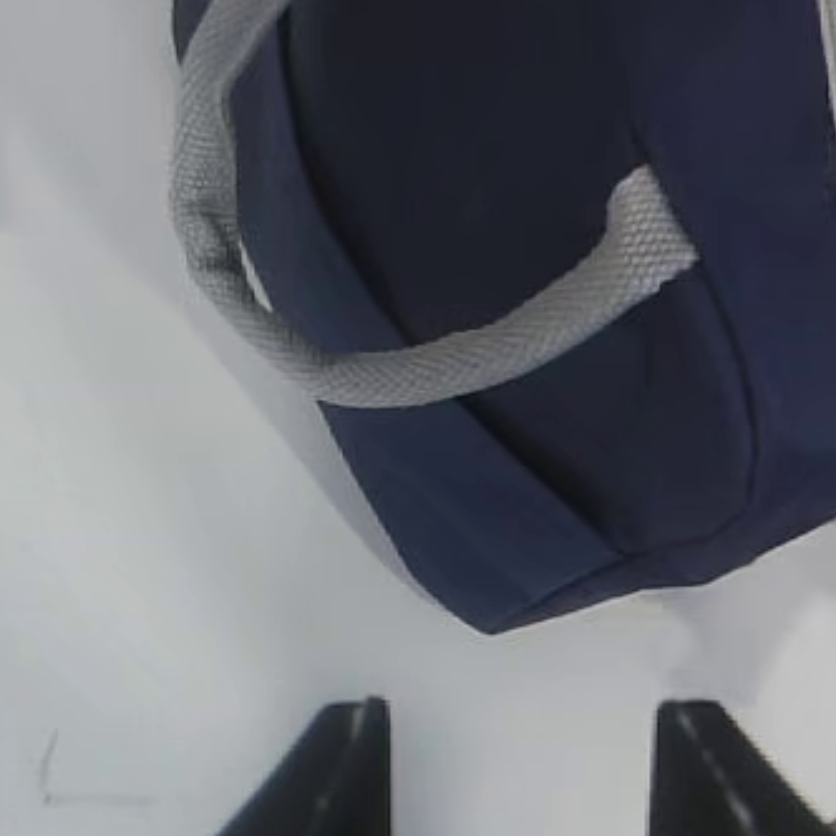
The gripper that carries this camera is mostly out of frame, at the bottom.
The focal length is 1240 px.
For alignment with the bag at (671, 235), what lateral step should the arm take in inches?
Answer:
Right: 1.1 inches.
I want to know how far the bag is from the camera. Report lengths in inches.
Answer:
Approximately 8.7 inches.
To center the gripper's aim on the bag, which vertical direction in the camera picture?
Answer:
Up.
